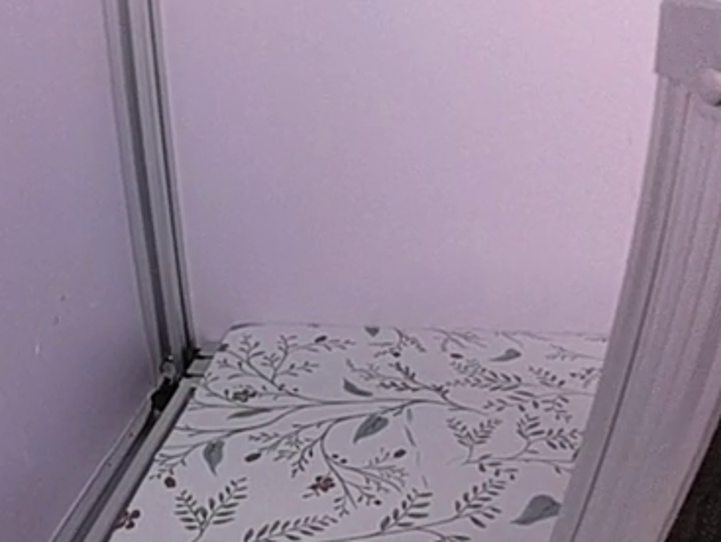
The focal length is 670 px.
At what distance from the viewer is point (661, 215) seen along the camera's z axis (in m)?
0.120

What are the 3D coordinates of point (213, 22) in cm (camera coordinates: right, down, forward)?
(-10.2, -18.3, 46.0)

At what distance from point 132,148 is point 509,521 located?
0.355 metres

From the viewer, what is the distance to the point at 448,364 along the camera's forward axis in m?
0.471

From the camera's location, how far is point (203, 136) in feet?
1.606

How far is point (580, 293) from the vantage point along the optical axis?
50.6cm

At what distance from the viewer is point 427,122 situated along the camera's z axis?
473 millimetres

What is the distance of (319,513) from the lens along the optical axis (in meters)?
0.328

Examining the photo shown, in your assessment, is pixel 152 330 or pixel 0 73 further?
pixel 152 330

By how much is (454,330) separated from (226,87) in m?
0.253

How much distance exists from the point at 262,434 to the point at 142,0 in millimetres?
315

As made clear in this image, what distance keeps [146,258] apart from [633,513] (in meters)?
0.431

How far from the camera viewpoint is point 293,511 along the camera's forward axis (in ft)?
1.080

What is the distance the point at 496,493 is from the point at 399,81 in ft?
0.932

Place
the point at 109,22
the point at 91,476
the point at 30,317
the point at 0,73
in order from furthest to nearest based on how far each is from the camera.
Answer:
the point at 109,22, the point at 91,476, the point at 30,317, the point at 0,73

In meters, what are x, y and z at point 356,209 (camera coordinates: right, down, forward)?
(-0.003, -0.046, 0.501)

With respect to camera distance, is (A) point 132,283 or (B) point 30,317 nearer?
(B) point 30,317

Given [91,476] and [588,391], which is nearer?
[91,476]

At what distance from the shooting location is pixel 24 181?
0.338 m

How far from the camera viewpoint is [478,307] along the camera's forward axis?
51.9 centimetres

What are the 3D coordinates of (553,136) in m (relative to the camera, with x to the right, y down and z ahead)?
(0.140, -0.098, 0.468)

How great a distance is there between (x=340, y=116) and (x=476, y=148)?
0.100 m

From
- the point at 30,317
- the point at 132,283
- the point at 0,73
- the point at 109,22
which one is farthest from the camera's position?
the point at 132,283
